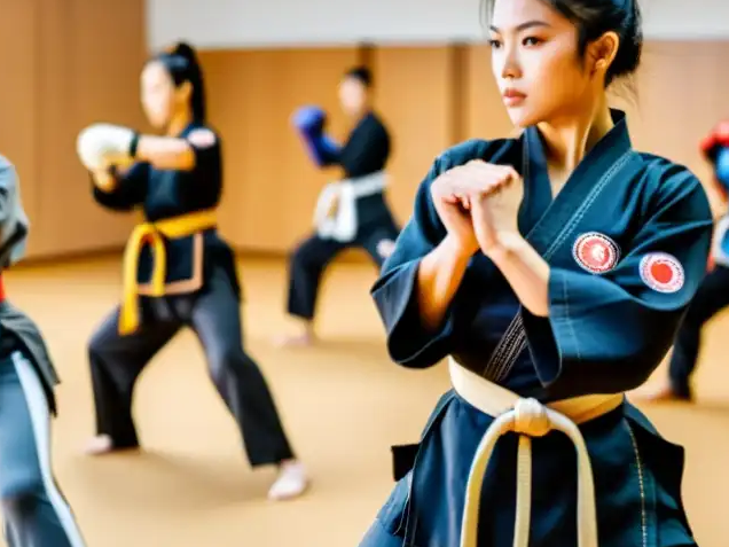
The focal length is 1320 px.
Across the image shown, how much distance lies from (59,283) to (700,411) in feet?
14.0

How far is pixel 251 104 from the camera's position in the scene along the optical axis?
9.04 m

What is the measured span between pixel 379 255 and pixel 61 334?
60.1 inches

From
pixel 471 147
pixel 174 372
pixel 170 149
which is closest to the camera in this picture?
pixel 471 147

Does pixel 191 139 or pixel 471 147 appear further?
pixel 191 139

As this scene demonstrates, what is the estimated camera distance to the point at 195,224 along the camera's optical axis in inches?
150

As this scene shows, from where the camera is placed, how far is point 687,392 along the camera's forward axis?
482 centimetres

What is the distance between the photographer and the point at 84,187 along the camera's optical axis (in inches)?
349

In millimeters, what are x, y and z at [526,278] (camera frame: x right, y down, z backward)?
(182, 5, -1483)

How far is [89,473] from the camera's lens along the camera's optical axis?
3.85m

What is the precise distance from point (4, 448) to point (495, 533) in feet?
3.54

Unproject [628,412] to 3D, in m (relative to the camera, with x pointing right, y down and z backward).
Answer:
(0.34, 0.18, -1.70)

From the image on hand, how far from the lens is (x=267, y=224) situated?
29.9 ft

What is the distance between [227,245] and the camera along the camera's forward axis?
3858mm

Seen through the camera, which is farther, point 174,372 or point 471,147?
point 174,372

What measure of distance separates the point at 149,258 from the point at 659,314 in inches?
97.0

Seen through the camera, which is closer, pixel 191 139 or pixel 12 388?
pixel 12 388

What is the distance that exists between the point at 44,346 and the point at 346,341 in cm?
355

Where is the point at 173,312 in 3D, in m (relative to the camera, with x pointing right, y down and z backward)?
(-0.55, 0.11, -3.79)

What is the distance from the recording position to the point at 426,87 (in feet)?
27.7

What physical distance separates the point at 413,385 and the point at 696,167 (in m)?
3.44

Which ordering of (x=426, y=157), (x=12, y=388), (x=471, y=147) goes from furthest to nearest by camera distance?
1. (x=426, y=157)
2. (x=12, y=388)
3. (x=471, y=147)

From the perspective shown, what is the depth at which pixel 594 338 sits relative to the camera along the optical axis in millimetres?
1496
